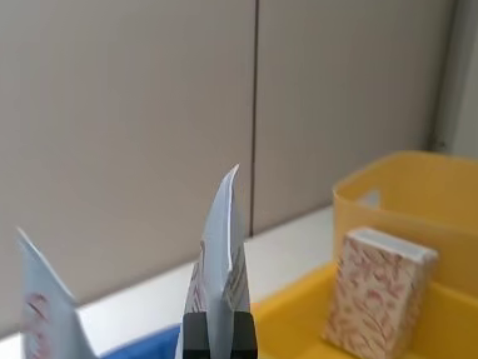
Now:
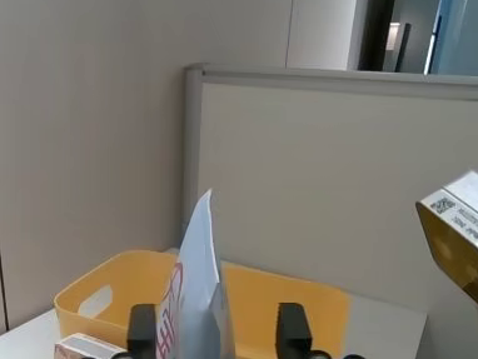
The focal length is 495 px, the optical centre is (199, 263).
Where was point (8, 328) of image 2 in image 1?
[250, 235]
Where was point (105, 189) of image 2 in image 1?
[361, 89]
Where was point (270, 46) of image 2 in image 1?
out of view
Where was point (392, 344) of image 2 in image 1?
out of view
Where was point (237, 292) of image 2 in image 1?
out of view
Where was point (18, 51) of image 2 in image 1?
out of view
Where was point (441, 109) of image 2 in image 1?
out of view
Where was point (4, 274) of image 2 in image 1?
[255, 174]
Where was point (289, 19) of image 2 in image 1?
out of view
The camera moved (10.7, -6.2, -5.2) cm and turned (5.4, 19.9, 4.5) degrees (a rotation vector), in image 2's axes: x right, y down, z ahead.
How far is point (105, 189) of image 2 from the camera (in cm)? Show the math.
Match in image 1: (361, 89)
Lens distortion: small
Without the rotation = (361, 89) rotated by (-5.4, -19.9, -4.5) degrees = (171, 142)
Parallax in x = 171 - 105 = 66 px
Pixels from centre = 171 - 199 = -28 px
Depth = (focal length × move right - pixels from centre × move ahead) / parallax = (495 × 10.7 - (-28) × (-5.2)) / 66 = (5296.5 - 145.6) / 66 = 5150.9 / 66 = 78.0 cm
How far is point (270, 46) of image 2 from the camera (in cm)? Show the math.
Match in image 1: out of view, so can't triangulate
Estimated depth ≈ 112.5 cm
